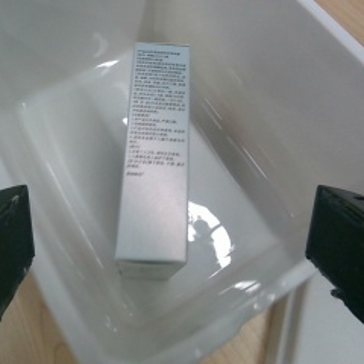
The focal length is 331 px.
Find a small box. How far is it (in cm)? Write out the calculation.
Pixel: (153, 160)
Edges: (126, 153), (189, 158)
Size in the image = sqrt((189 - 126)^2 + (158 - 153)^2) = 63 px
Real size ≈ 3.3 cm
Depth = focal length * real size / size in the image = 331 * 3.3 / 63 = 17.3 cm
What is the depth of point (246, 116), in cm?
26.9
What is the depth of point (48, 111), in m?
0.30
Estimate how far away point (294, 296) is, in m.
0.22
